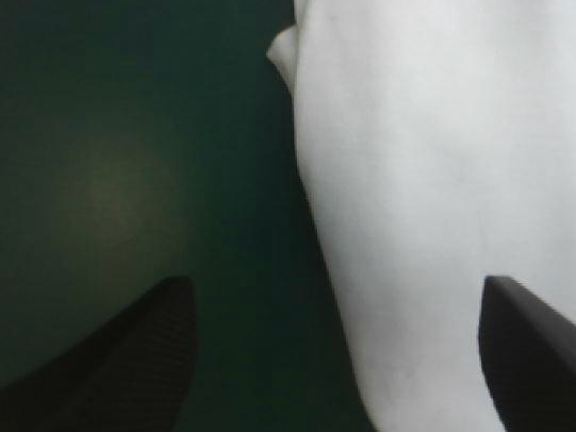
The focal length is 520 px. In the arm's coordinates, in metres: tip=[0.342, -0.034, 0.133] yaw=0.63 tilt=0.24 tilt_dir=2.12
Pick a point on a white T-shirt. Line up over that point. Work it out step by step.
White T-shirt: at (486, 92)
Going straight down, the gripper lands at: (337, 254)
Gap right in the picture: about 0.048 m
Gap up in the picture: about 0.049 m
Picture right, in the arm's axes = (cos(yaw), sin(yaw)) = (cos(0.63), sin(0.63)) = (0.808, 0.589)
Picture up, in the arm's axes = (-sin(yaw), cos(yaw)) = (-0.589, 0.808)
Move = gap right * picture right + gap up * picture up = 0.048 * (0.808, 0.589) + 0.049 * (-0.589, 0.808) = (0.010, 0.068) m
New position = tip + move = (0.342, -0.034) + (0.010, 0.068) = (0.352, 0.034) m
Length of the move = sqrt(0.010^2 + 0.068^2) = 0.069 m
Lined up before moving (within 0.02 m)? 0.069 >= 0.02, so no
